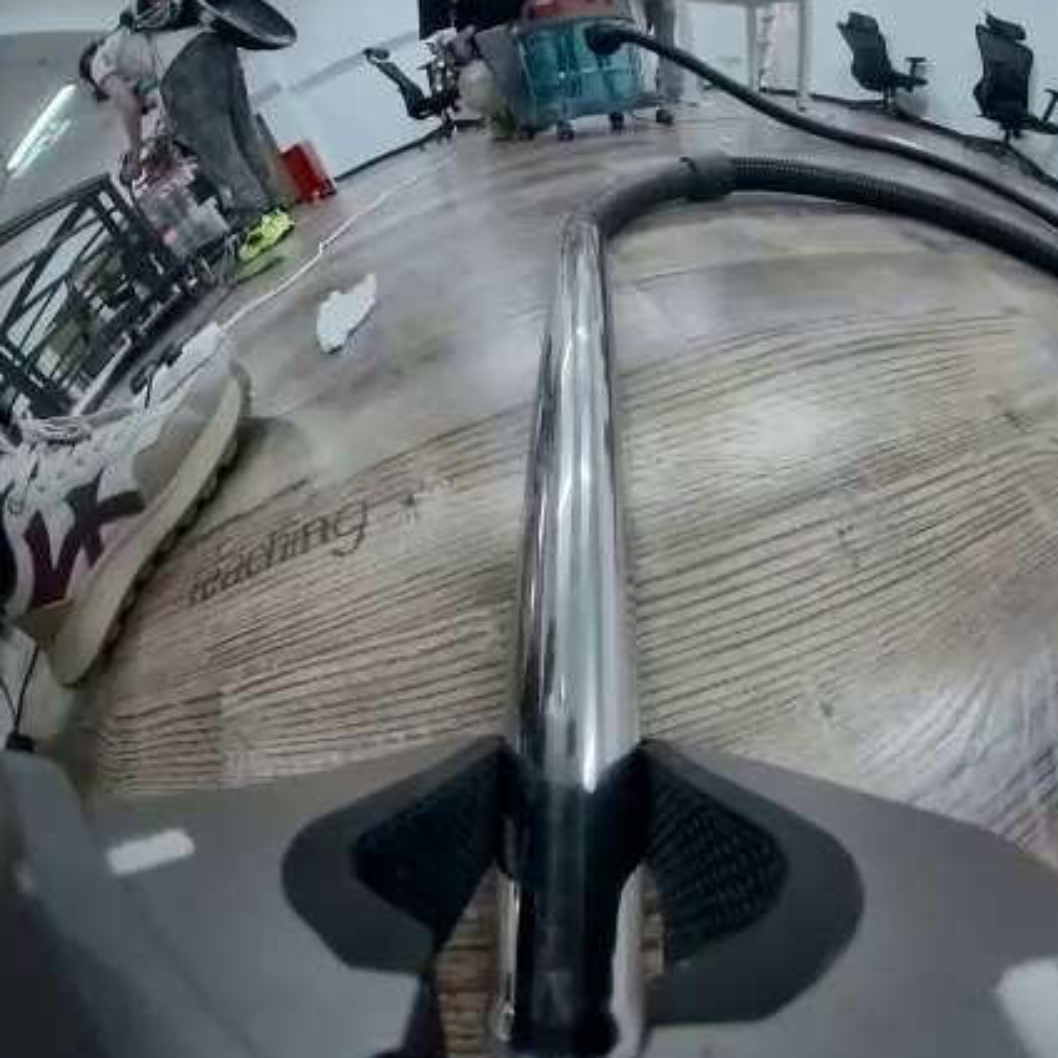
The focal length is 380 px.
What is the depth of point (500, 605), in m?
0.133
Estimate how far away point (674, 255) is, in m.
0.229
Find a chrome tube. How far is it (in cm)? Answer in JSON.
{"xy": [590, 829], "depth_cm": 8.7}
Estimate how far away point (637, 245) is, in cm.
24.5
